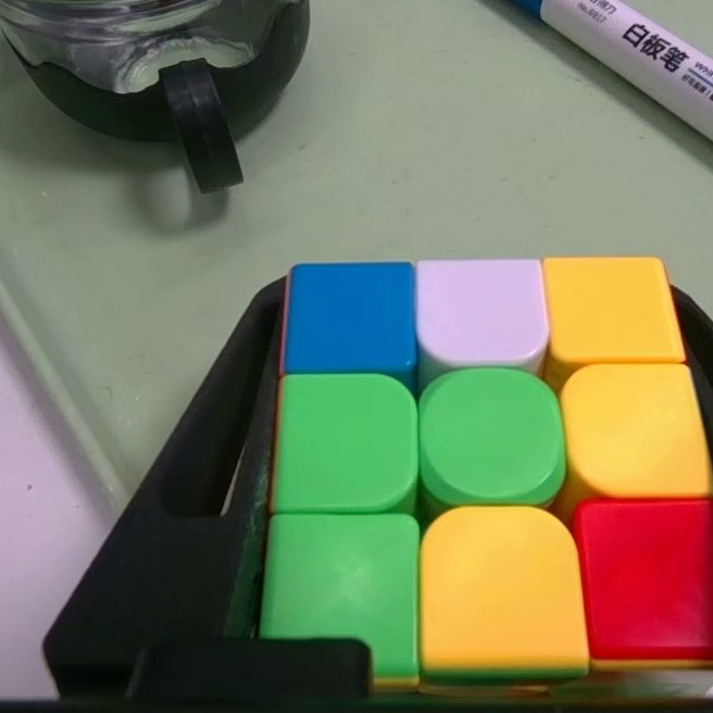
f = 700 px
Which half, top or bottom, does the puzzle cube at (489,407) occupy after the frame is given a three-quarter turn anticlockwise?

Bottom.

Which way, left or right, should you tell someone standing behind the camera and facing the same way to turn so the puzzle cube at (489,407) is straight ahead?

Right.

